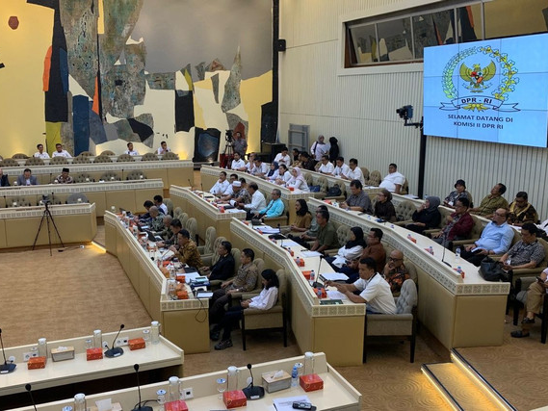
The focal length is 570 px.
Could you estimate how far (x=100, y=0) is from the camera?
690 inches

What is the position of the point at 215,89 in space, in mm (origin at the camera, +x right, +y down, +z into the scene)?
(-1965, -3902, 19268)

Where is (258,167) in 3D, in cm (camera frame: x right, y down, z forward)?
(-39, -95, 1447)

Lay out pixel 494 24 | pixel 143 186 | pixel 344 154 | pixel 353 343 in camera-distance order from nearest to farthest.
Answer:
pixel 353 343, pixel 494 24, pixel 143 186, pixel 344 154

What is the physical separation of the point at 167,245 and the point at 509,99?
611 cm

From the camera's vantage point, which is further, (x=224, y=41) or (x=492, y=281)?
(x=224, y=41)

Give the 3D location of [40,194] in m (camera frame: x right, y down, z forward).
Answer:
(-4.95, -0.23, 12.30)

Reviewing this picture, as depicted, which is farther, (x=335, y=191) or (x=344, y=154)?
(x=344, y=154)

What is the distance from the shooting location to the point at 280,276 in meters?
6.64

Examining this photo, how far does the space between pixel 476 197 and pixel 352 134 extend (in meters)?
5.27

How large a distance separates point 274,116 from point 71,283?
12.2 metres

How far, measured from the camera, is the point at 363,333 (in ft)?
19.1

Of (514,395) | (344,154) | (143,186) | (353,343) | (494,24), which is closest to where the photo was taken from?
(514,395)

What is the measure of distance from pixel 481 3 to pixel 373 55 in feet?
14.3

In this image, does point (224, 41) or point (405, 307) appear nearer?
point (405, 307)

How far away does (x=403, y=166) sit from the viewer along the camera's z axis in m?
13.4

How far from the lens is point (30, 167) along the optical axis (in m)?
14.4

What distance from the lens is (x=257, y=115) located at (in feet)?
65.7

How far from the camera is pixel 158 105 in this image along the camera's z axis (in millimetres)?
18652

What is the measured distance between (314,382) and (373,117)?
10922mm

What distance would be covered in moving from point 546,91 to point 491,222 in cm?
268

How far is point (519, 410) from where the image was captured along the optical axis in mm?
4635

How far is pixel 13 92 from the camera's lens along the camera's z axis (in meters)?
17.2
